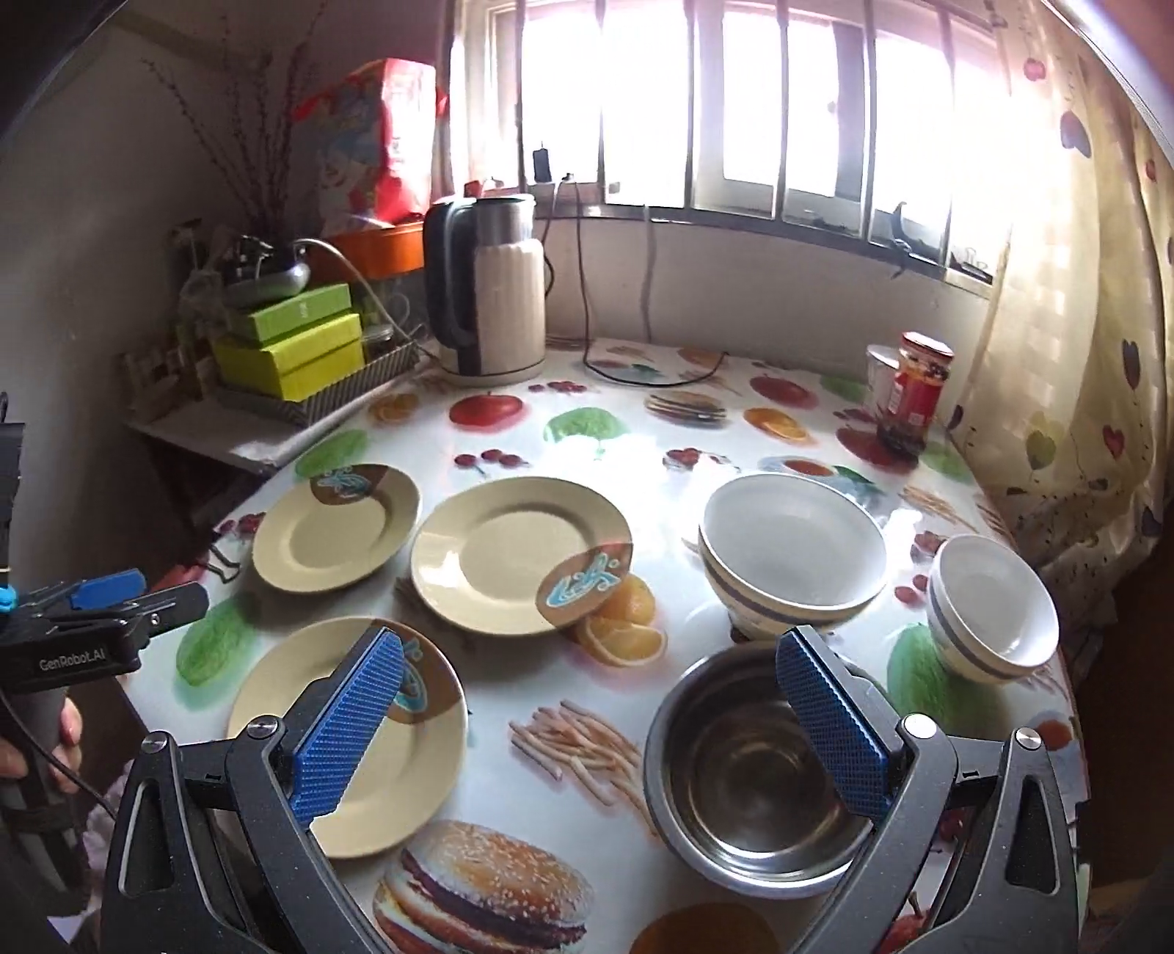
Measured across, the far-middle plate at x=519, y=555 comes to 5.7 inches.
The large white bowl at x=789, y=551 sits 10.1 inches from the camera.
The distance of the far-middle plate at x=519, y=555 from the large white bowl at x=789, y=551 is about 6.9 inches.
